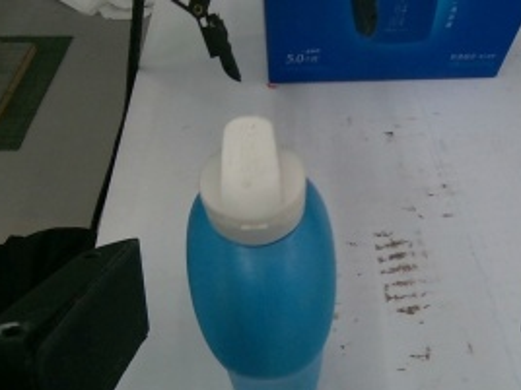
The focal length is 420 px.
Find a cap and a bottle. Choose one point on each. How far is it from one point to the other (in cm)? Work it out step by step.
Cap: pixel (253, 179), depth: about 12.0 cm
Bottle: pixel (259, 231), depth: about 12.6 cm
Difference across the image: about 1.5 cm
Depth difference = 12.6 - 12.0 = 0.6 cm
Straight-line distance = sqrt(difference across the image^2 + depth difference^2) = sqrt(1.5^2 + 0.6^2) = 1.6 cm
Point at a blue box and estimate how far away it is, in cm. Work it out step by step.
Position in the image: (337, 39)
Opposite edges: (267, 41), (512, 41)
Size in pixels = 512 - 267 = 245 px
Actual size: about 24.2 cm
Depth = focal length * actual size / size in pixels = 420 * 24.2 / 245 = 41.5 cm
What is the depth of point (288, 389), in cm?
17.2
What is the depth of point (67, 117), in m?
1.36
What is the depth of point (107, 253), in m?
0.09
